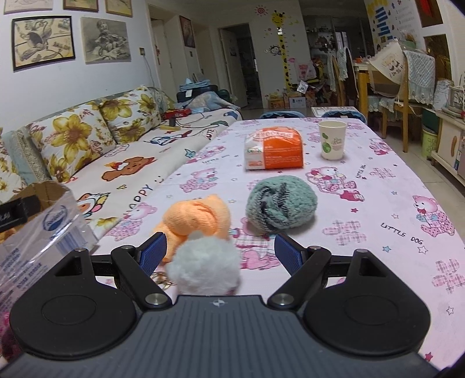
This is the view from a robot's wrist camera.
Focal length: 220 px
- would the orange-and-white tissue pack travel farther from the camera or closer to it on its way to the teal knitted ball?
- Closer
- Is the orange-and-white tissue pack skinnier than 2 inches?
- No
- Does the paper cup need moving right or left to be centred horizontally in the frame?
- Left
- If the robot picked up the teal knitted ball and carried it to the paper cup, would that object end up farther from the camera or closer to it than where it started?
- Farther
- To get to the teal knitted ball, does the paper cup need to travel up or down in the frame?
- Down
